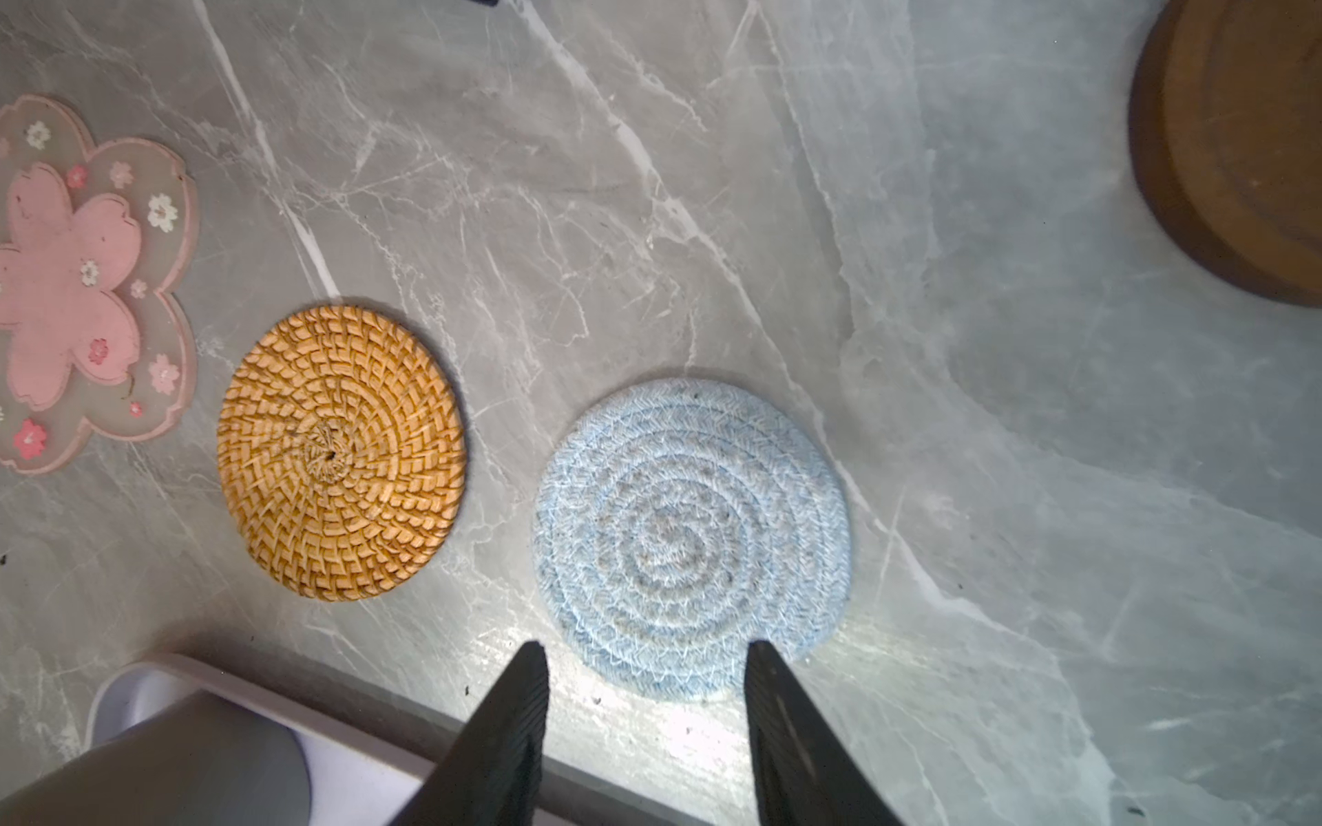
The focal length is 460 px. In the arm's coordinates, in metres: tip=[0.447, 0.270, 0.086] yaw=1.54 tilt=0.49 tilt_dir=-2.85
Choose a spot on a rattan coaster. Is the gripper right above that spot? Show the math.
Rattan coaster: at (341, 431)
Spot straight below the gripper: (683, 557)
Offset right in the image: about -0.134 m
Offset up in the image: about 0.040 m
Image right, in the arm's axes = (cos(yaw), sin(yaw)) = (cos(1.54), sin(1.54)) = (0.031, 1.000)
Image up, in the arm's axes = (-sin(yaw), cos(yaw)) = (-1.000, 0.031)
Move = offset right * image right + offset up * image up = -0.134 * (0.031, 1.000) + 0.040 * (-1.000, 0.031) = (-0.044, -0.133) m
Target = tip + move = (0.447, 0.270) + (-0.044, -0.133) = (0.403, 0.137) m
Length of the move = sqrt((-0.044)^2 + (-0.133)^2) = 0.140 m
Lined up (within 0.02 m)? 0.140 >= 0.02, so no
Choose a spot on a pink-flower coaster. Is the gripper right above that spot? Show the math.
Pink-flower coaster: at (98, 228)
Spot straight below the gripper: (683, 557)
Offset right in the image: about -0.256 m
Offset up in the image: about 0.121 m
Image right, in the arm's axes = (cos(yaw), sin(yaw)) = (cos(1.54), sin(1.54)) = (0.031, 1.000)
Image up, in the arm's axes = (-sin(yaw), cos(yaw)) = (-1.000, 0.031)
Move = offset right * image right + offset up * image up = -0.256 * (0.031, 1.000) + 0.121 * (-1.000, 0.031) = (-0.129, -0.252) m
Target = tip + move = (0.447, 0.270) + (-0.129, -0.252) = (0.318, 0.018) m
Length of the move = sqrt((-0.129)^2 + (-0.252)^2) = 0.283 m
Lined up (within 0.02 m)? 0.283 >= 0.02, so no
